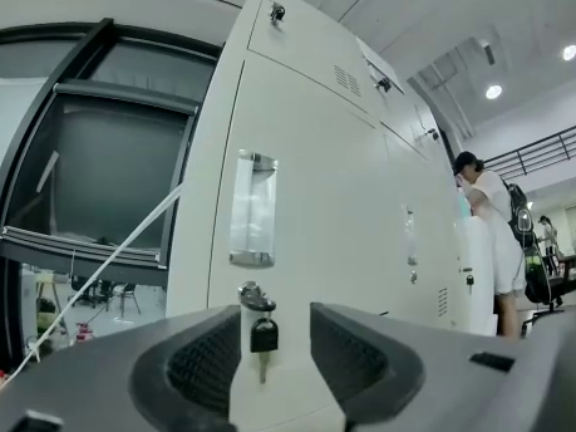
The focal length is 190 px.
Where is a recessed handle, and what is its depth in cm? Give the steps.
Position in the image: (254, 209)
Endpoints: (250, 268), (255, 152)
Size in the image = sqrt((255 - 250)^2 + (268 - 152)^2) = 116 px
Actual size: about 11.1 cm
Depth = focal length * actual size / size in the image = 190 * 11.1 / 116 = 18.2 cm
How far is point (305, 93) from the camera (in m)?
0.248
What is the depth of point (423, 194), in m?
0.373
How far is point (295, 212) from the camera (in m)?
0.192
